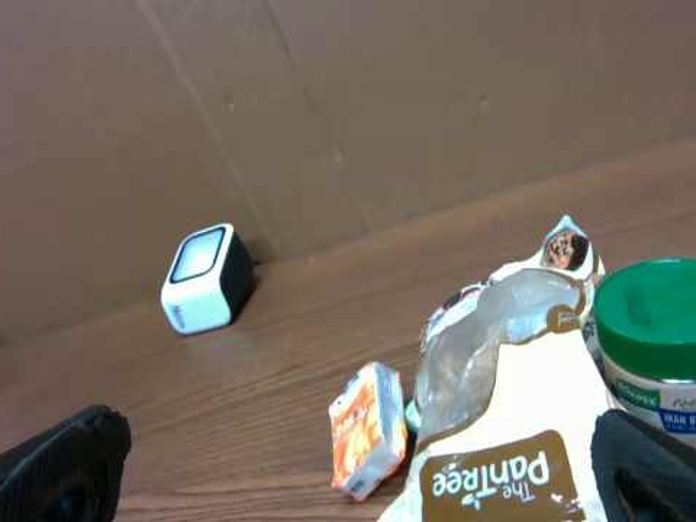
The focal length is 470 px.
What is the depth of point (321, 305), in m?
0.532
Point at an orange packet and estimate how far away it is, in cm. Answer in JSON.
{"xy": [367, 421], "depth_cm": 29.4}
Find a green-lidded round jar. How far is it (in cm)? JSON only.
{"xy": [673, 303], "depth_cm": 22.1}
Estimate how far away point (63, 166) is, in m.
0.686
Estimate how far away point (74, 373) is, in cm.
63.8
